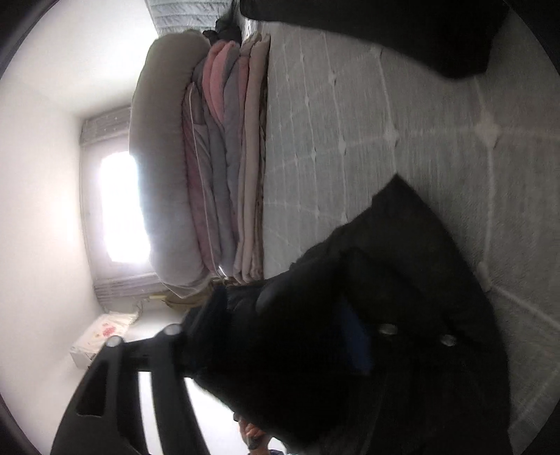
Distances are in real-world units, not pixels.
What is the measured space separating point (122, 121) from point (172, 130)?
2371mm

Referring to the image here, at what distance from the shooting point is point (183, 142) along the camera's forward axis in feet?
1.796

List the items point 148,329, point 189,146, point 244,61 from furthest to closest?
point 148,329 > point 189,146 > point 244,61

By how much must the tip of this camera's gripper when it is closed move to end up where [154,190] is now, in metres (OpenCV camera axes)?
(-0.385, -0.169, 0.434)

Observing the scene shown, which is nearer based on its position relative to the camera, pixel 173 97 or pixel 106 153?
pixel 173 97

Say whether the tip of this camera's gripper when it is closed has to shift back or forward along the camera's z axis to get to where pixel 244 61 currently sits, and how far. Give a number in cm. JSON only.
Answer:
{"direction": "forward", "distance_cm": 25.9}

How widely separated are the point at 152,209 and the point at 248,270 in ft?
1.260

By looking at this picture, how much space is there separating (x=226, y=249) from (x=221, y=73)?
0.541 meters

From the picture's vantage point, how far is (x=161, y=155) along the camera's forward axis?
1.727 ft

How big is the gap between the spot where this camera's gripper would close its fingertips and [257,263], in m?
0.588

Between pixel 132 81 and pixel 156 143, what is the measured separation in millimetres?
2093

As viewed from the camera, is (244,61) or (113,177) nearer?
(244,61)

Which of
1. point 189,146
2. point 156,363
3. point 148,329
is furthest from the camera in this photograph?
point 148,329

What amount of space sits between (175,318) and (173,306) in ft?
0.832

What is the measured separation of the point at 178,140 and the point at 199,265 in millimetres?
424

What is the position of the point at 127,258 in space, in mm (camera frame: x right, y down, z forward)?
(-1810, 283, 2061)

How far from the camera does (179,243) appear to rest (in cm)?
64.4

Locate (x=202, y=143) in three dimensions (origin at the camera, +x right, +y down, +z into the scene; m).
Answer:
(-0.221, -0.253, 0.540)

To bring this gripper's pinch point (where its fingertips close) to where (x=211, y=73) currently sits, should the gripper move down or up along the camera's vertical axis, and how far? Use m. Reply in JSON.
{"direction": "up", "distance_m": 0.439}

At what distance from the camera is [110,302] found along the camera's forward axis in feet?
6.337

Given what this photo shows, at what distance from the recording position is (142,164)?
51.5 cm

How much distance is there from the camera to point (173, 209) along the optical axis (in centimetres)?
60.5

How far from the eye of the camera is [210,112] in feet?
1.618

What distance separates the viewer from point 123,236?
2.049 metres

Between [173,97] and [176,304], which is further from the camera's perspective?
[176,304]

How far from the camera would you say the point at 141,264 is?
210.6 cm

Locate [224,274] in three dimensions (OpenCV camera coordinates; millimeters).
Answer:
(-212, 150, 772)
